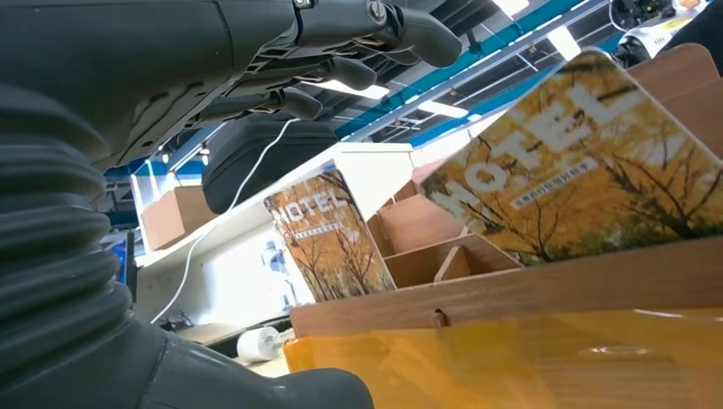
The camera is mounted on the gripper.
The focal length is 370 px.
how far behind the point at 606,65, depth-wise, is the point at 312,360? around 119 mm
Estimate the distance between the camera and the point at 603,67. around 65 mm
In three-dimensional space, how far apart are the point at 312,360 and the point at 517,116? around 154 mm
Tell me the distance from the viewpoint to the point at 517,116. around 78 mm
